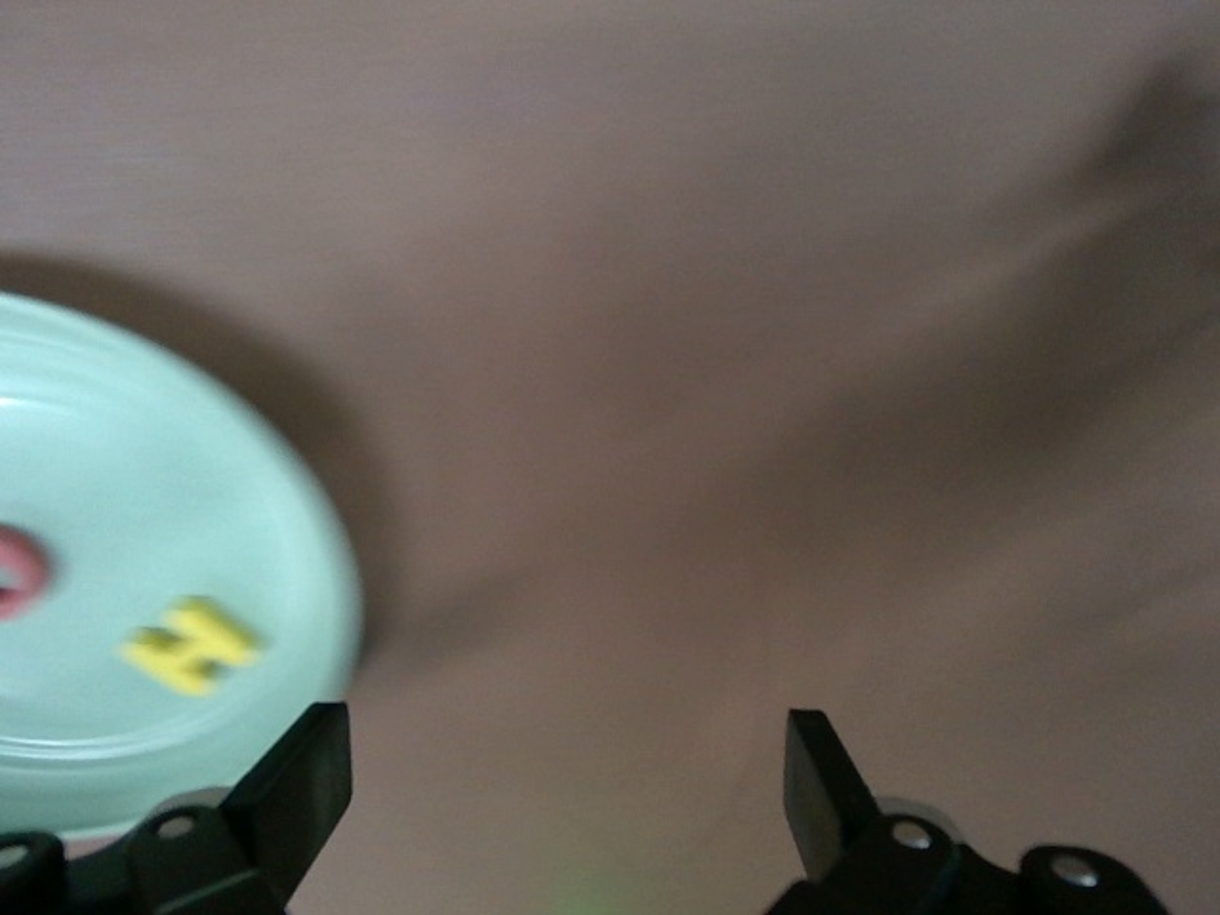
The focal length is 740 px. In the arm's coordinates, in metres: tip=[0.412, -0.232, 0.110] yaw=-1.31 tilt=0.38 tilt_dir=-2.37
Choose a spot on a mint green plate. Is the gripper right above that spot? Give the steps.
Mint green plate: pixel (155, 487)
Where the gripper would land: (522, 503)
Gap right in the image: about -0.119 m
Gap up in the image: about 0.023 m
Image right, in the arm's axes = (cos(yaw), sin(yaw)) = (cos(-1.31), sin(-1.31)) = (0.258, -0.966)
Image up, in the arm's axes = (-sin(yaw), cos(yaw)) = (0.966, 0.258)
Move = gap right * image right + gap up * image up = -0.119 * (0.258, -0.966) + 0.023 * (0.966, 0.258) = (-0.008, 0.121) m
Goal = tip + move = (0.412, -0.232) + (-0.008, 0.121) = (0.404, -0.111) m
Distance to move = sqrt((-0.008)^2 + 0.121^2) = 0.121 m
Lined up (within 0.02 m)? 0.121 >= 0.02, so no
